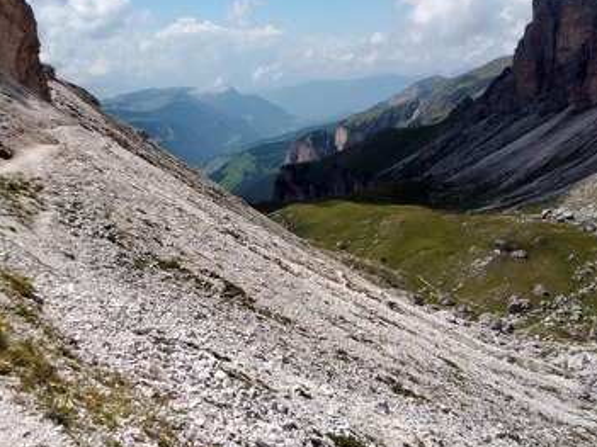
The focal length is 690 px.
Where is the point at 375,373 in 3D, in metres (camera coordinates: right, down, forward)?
(4.67, 9.14, 42.49)

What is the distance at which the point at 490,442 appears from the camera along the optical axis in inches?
1568

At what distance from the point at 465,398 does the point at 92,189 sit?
30.1 meters

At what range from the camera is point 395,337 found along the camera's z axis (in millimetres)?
55727

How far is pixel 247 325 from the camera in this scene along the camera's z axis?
39910 mm

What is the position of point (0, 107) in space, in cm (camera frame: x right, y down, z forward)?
(-2644, -1027, 5998)

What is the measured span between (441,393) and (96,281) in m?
23.9

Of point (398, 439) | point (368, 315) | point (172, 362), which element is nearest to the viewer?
point (172, 362)

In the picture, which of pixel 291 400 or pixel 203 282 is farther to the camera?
pixel 203 282

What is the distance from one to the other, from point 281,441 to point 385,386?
1825cm

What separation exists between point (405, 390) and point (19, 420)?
2872 cm

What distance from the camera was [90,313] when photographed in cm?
2841

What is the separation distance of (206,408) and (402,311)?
179ft

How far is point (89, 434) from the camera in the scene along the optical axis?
18507 mm

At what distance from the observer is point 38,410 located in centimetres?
1862

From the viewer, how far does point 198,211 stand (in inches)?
2562

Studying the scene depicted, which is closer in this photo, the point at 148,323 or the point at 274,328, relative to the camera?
the point at 148,323

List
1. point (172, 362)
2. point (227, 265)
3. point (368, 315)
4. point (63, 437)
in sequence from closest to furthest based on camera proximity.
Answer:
point (63, 437)
point (172, 362)
point (227, 265)
point (368, 315)

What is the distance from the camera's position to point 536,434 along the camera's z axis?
4557 centimetres

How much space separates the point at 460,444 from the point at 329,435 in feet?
39.3

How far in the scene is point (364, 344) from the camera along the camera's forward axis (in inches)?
1896

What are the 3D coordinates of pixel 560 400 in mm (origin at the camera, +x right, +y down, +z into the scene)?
(22586, 15232, 60393)

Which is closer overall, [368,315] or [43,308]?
[43,308]
